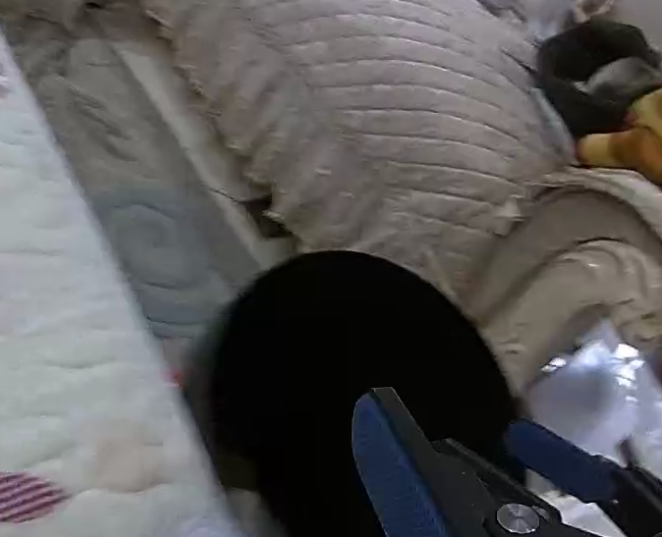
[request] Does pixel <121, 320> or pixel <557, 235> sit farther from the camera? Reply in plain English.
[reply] Of the pair pixel <121, 320> and pixel <557, 235>, the one farther out is pixel <557, 235>.
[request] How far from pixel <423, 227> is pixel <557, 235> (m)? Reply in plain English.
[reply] Taking depth into account, pixel <557, 235> and pixel <423, 227> are 0.163 meters apart.
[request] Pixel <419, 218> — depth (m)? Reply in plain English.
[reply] The image puts pixel <419, 218> at a depth of 0.728 meters.
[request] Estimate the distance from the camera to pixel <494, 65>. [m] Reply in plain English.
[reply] From the lens, pixel <494, 65> is about 0.774 meters away.
